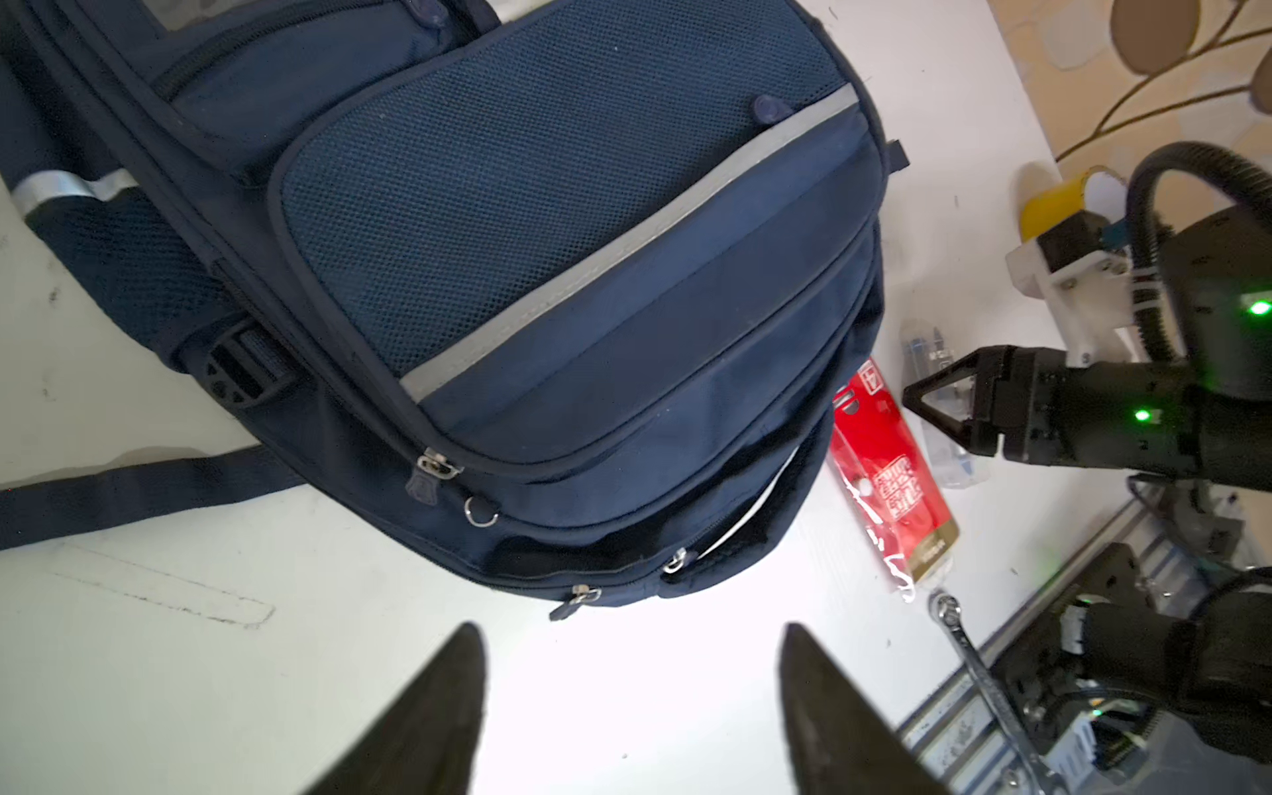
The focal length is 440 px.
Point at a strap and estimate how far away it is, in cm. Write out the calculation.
Location: (143, 489)
Edge pixels: (142, 465), (152, 516)
Size in pixels = √((152 - 142)² + (516 - 465)²) = 52 px
Physical size ≈ 2.3 cm
Depth = focal length × physical size / size in pixels = 440 × 2.3 / 52 = 19.5 cm
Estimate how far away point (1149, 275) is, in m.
0.248
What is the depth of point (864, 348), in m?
0.231
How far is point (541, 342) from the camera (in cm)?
15.6
